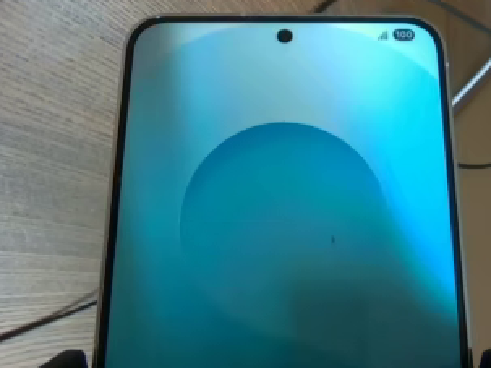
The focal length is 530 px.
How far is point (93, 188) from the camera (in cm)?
31.9
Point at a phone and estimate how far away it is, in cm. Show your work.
Pixel: (282, 359)
Edge pixels: (107, 248), (459, 248)
Size in pixels = 459 − 107 = 352 px
Real size ≈ 6.2 cm
Depth = focal length × real size ÷ size in pixels = 530 × 6.2 ÷ 352 = 9.3 cm
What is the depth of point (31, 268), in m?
0.327
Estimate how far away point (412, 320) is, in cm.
9.1
